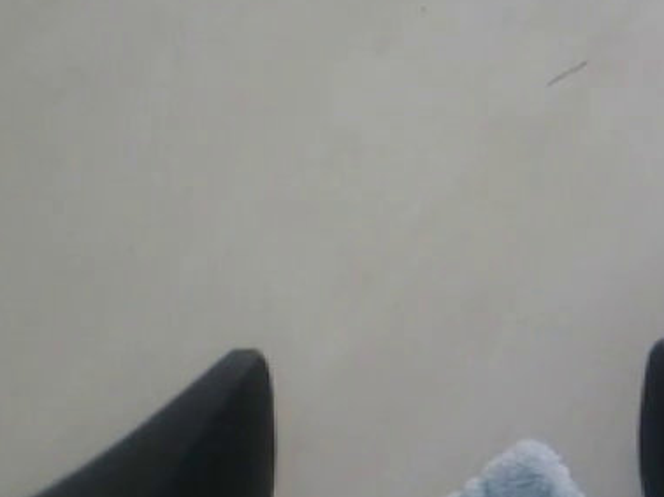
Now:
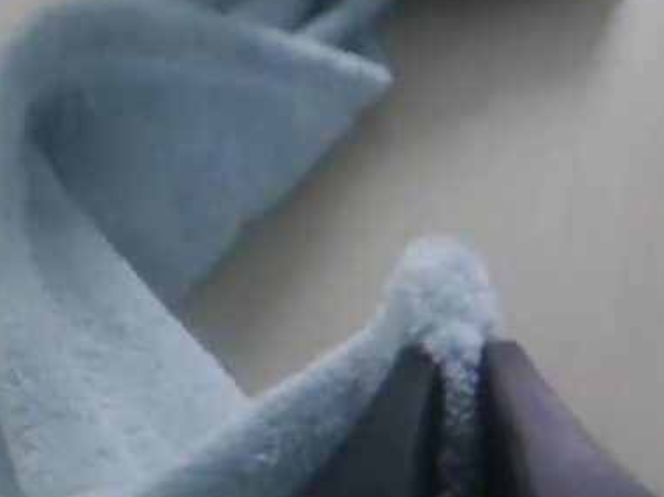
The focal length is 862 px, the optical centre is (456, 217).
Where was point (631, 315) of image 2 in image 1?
out of view
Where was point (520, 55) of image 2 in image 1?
out of view
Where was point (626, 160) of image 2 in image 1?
out of view
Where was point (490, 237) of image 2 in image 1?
out of view
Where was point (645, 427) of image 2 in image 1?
out of view
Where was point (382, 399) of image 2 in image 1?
on the gripper
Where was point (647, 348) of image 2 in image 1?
out of view
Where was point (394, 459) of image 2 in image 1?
on the gripper
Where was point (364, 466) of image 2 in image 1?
on the gripper
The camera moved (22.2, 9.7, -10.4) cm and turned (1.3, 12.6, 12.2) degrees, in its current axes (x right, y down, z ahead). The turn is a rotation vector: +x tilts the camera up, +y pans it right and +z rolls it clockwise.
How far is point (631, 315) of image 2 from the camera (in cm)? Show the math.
In image 1: out of view, so can't triangulate
Estimated depth ≈ 33.2 cm
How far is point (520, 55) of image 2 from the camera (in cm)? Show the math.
In image 1: out of view, so can't triangulate
Estimated depth ≈ 40.6 cm
